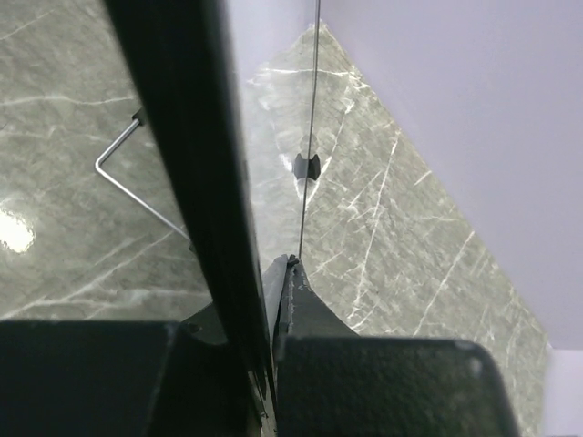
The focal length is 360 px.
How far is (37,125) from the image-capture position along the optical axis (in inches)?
10.49

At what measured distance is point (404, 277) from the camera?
0.494 m

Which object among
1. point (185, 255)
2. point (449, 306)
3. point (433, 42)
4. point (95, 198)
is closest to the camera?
point (95, 198)

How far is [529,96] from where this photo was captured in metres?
0.451

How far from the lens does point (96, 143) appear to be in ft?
0.947

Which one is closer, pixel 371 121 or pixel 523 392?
pixel 371 121

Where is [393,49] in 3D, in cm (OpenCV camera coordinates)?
(14.5, -23.9, 49.3)

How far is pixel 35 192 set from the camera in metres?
0.257

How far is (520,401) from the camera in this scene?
621mm

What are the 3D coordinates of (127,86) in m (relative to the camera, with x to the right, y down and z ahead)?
(-0.144, -0.119, 0.314)

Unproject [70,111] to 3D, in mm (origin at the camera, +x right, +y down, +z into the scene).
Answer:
(-175, -87, 282)

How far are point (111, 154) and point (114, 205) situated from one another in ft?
0.143

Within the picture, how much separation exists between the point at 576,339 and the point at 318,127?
0.711 meters

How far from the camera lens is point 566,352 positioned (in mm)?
753

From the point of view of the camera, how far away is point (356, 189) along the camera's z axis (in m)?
0.473

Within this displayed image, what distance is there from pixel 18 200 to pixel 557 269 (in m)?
0.766

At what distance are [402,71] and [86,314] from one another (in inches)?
19.24

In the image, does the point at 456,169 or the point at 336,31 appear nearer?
the point at 336,31

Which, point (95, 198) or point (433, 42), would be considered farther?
point (433, 42)

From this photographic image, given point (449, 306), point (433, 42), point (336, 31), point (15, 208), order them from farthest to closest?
point (449, 306)
point (336, 31)
point (433, 42)
point (15, 208)

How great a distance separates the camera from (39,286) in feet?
0.809

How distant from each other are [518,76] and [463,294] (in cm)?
33.1

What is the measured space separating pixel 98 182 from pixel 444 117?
469 mm
